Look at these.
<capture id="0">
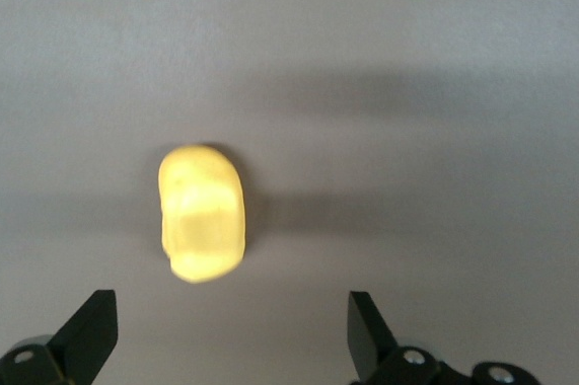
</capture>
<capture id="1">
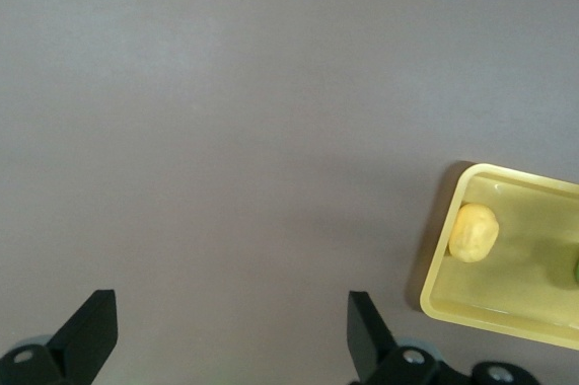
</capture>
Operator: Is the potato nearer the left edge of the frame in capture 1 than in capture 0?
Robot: no
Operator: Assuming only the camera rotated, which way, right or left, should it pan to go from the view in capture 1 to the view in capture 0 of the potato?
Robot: right
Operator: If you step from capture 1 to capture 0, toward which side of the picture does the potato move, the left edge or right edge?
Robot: left edge
